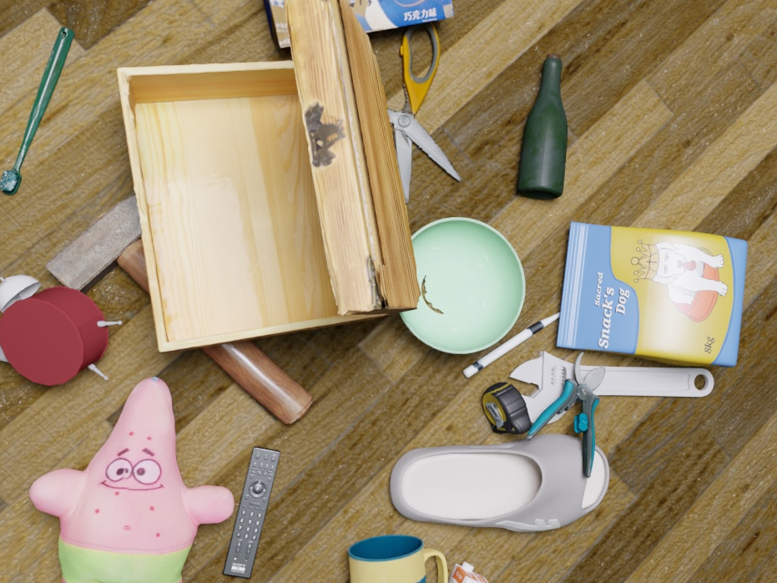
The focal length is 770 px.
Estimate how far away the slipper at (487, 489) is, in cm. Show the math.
Edges: (391, 500), (610, 475)
Real size across the line of sight: about 25.1 cm
Size in pixels = sqrt((610 - 391)^2 + (500 - 475)^2) = 220 px
Depth = focal length * real size / size in pixels = 770 * 25.1 / 220 = 87.8 cm
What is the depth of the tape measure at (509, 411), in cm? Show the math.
Edges: (505, 382), (505, 433)
Real size across the line of sight: about 5.9 cm
Size in pixels = 433 - 382 = 51 px
Depth = focal length * real size / size in pixels = 770 * 5.9 / 51 = 89.1 cm
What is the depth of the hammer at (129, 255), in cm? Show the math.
Edges: (103, 214), (291, 424)
Real size across the line of sight: about 30.6 cm
Size in pixels = sqrt((291 - 103)^2 + (424 - 214)^2) = 282 px
Depth = focal length * real size / size in pixels = 770 * 30.6 / 282 = 83.6 cm
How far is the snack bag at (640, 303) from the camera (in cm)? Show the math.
Edges: (562, 282), (743, 301)
Real size across the line of sight: about 21.9 cm
Size in pixels = sqrt((743 - 562)^2 + (301 - 282)^2) = 182 px
Depth = focal length * real size / size in pixels = 770 * 21.9 / 182 = 92.7 cm
